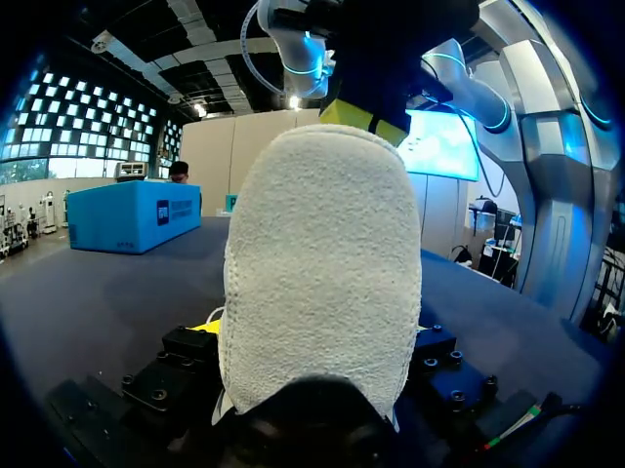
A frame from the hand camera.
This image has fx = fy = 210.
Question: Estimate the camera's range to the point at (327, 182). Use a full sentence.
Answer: In this image, the depth of the point at (327, 182) is roughly 1.9 in.

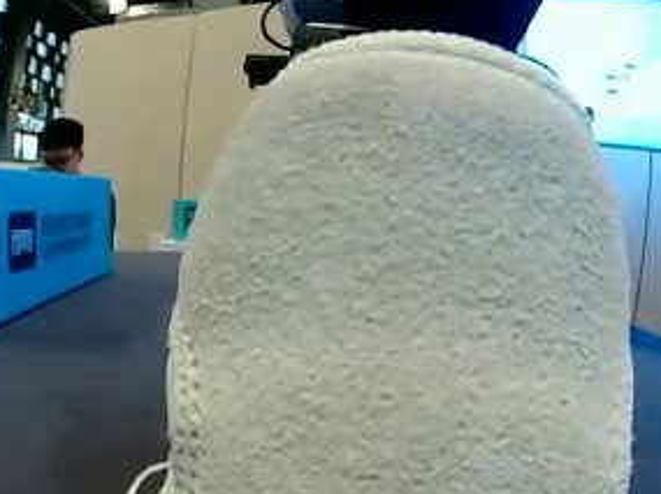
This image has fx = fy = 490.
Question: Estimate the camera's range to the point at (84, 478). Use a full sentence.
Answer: In this image, the depth of the point at (84, 478) is roughly 6.5 in.

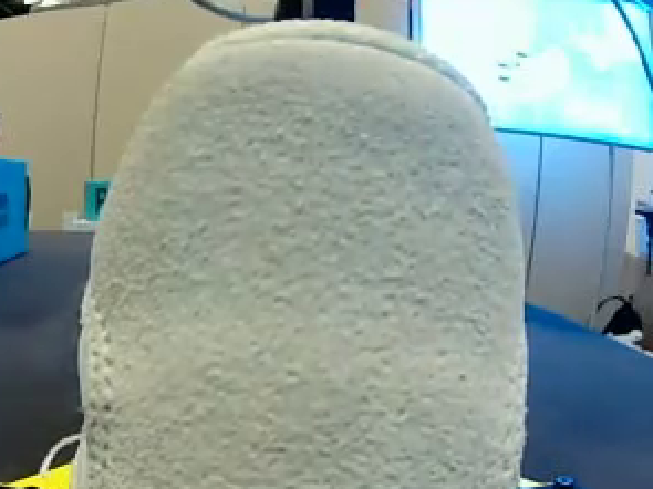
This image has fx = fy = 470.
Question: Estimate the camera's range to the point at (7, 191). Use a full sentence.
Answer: In this image, the depth of the point at (7, 191) is roughly 20.4 in.

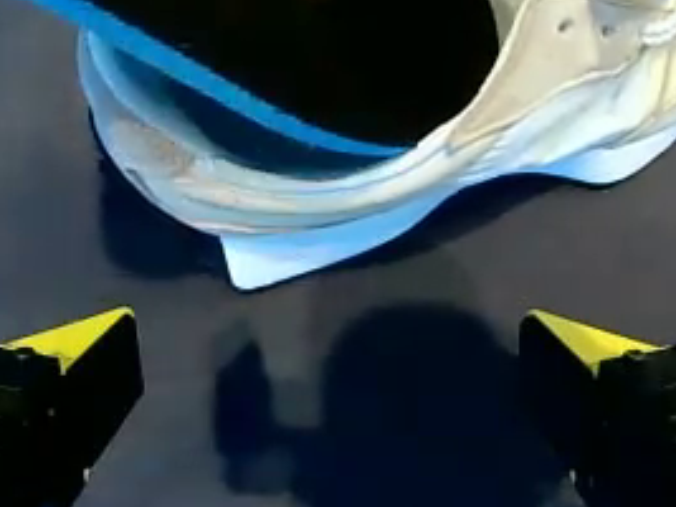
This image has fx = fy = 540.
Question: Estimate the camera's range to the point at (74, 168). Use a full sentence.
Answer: In this image, the depth of the point at (74, 168) is roughly 9.0 in.

